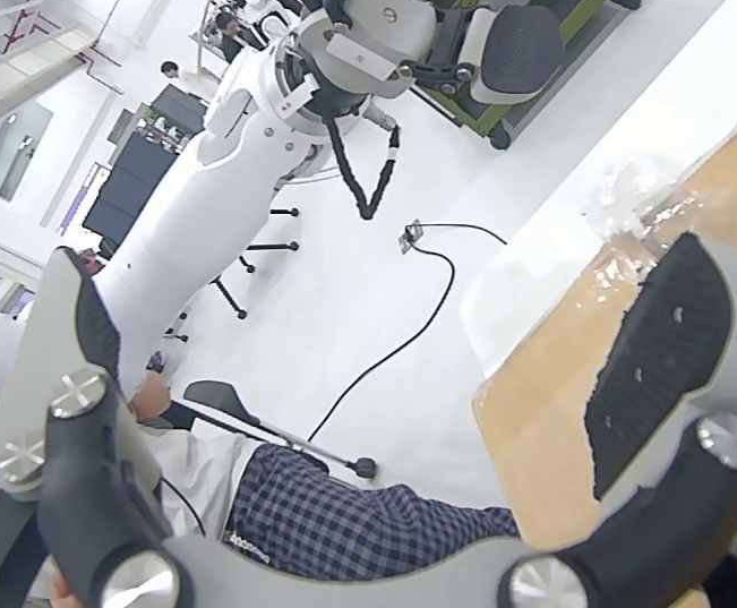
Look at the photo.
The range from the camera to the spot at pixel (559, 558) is 6.1 cm.
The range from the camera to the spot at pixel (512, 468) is 24.6 cm.
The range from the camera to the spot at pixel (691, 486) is 6.6 cm.
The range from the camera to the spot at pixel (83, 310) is 9.7 cm.
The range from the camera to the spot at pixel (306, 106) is 33.6 cm.
